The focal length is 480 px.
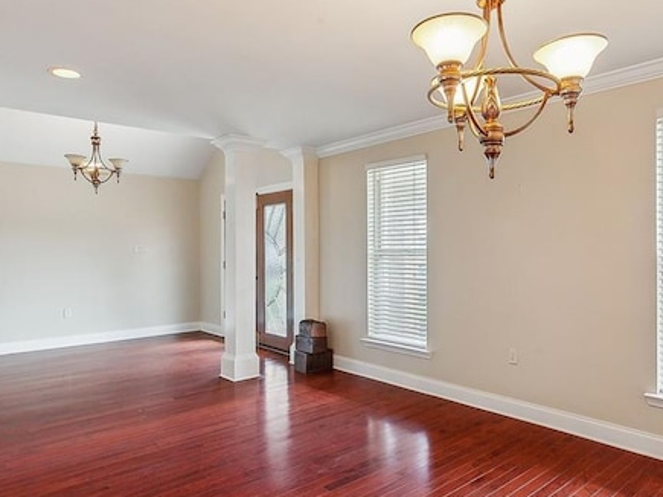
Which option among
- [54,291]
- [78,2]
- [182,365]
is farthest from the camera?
[54,291]

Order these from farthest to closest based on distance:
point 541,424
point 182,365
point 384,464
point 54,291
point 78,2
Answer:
point 54,291 → point 182,365 → point 541,424 → point 384,464 → point 78,2

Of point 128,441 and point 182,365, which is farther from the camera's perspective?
point 182,365

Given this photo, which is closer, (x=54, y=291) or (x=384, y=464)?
(x=384, y=464)

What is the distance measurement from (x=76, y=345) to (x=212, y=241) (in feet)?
8.01

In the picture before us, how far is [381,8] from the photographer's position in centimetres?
237

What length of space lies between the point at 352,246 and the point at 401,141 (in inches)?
49.5

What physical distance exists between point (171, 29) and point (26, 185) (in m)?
5.33

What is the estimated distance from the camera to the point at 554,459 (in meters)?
2.95

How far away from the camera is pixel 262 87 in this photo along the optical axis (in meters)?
3.57

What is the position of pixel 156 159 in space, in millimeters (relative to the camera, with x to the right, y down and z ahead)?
(-2591, -1320, 7493)

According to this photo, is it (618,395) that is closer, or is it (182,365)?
(618,395)

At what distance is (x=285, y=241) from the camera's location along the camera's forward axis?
6.50 meters

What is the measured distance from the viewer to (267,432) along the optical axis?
3615mm

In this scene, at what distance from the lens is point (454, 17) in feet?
4.87

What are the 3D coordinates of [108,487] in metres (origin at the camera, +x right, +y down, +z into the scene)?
(-1.28, 1.38, 2.85)

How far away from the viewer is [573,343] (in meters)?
3.36

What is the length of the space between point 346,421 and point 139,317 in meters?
5.07

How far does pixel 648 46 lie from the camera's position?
272cm

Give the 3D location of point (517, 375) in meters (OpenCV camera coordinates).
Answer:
(1.49, 1.02, 3.72)

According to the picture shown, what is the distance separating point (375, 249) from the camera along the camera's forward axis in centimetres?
505

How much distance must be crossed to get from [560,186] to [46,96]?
154 inches

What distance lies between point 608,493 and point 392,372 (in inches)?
98.2
